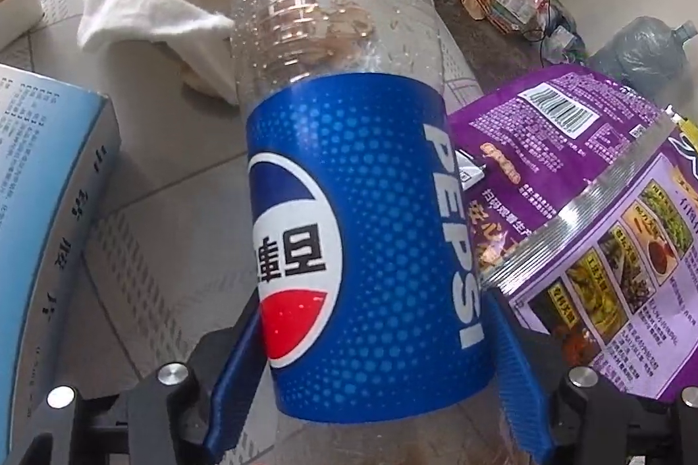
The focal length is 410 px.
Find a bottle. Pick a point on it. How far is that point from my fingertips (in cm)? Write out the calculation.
Where the fingertips would meet: at (371, 304), depth ≈ 13.1 cm
Bottle: at (396, 452), depth ≈ 8.7 cm
Forward = object depth - fingertip depth = 8.7 - 13.1 = -4.4 cm
Right of the fingertips ≈ 0.6 cm
Down from the fingertips ≈ 2.9 cm
Straight-line distance = √(forward² + right² + down²) = √((-4.4)² + 0.6² + 2.9²) = 5.3 cm
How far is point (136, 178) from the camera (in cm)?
14.7
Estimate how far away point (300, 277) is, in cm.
9.3
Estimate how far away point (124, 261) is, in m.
0.14
